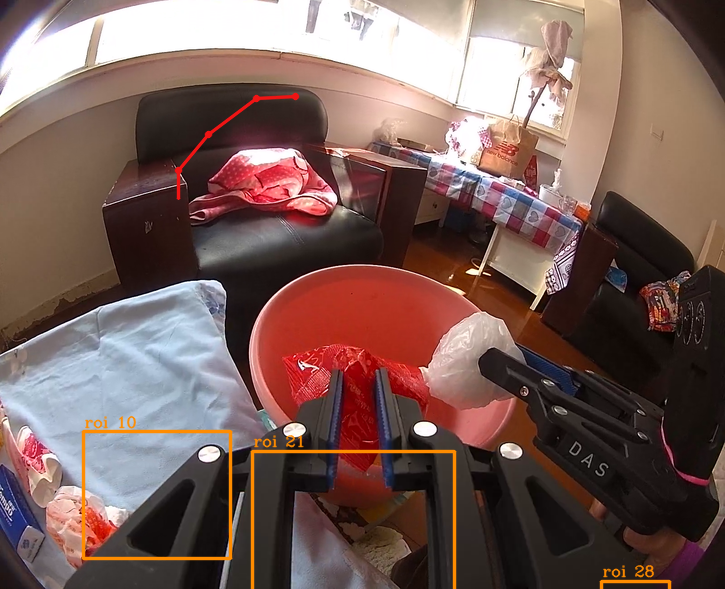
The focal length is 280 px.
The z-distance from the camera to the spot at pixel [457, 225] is 192 centimeters.
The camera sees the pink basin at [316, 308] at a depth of 28 centimeters.
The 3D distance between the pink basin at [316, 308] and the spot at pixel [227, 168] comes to 65 centimeters.
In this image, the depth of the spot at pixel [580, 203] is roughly 111 centimeters.
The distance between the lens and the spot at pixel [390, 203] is 81 centimeters.
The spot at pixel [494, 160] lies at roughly 137 centimeters from the camera.
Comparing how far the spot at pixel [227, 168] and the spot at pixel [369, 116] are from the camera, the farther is the spot at pixel [369, 116].
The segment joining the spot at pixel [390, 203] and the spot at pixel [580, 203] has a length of 120 centimeters.
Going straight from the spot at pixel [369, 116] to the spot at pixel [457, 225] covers 100 centimeters.
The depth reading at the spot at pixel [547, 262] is 115 centimeters.
